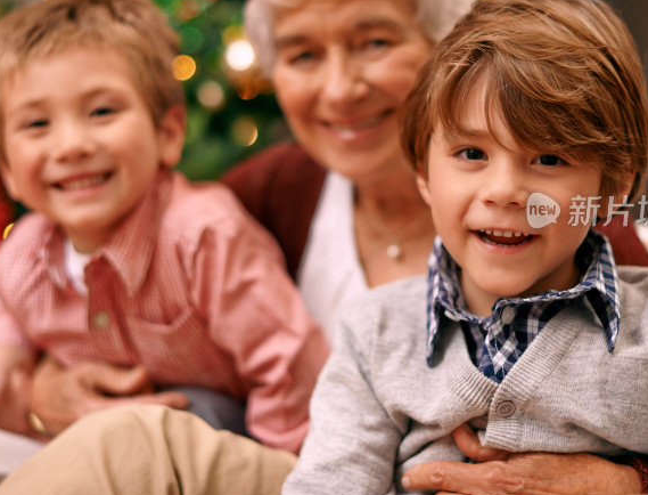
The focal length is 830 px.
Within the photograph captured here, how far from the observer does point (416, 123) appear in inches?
42.6

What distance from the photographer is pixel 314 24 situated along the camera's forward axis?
1414mm

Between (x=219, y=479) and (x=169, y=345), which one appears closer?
(x=219, y=479)

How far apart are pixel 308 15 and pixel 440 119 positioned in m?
0.52

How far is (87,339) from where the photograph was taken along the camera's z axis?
1.47m

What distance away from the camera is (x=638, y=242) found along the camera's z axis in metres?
1.26

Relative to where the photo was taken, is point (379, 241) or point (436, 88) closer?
point (436, 88)

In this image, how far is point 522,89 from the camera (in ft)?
3.00

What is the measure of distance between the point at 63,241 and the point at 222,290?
355mm

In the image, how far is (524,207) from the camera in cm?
93

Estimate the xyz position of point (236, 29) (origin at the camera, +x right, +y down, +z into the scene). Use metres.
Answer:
(-0.24, -0.59, 2.23)

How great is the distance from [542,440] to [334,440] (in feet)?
0.83

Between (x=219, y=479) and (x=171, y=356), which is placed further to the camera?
(x=171, y=356)

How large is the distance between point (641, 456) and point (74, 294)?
95cm

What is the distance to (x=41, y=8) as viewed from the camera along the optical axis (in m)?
1.41

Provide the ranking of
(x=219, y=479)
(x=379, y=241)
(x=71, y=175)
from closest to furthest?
(x=219, y=479), (x=71, y=175), (x=379, y=241)

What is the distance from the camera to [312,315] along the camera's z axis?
5.12 ft

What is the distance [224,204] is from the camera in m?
1.45

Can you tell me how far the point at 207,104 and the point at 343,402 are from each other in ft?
4.60

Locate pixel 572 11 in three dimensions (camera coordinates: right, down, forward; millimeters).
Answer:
(299, -283, 988)

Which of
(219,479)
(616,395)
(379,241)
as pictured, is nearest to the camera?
(616,395)

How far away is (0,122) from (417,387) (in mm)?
852

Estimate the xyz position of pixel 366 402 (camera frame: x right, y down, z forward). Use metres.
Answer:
(0.05, 0.20, 1.07)
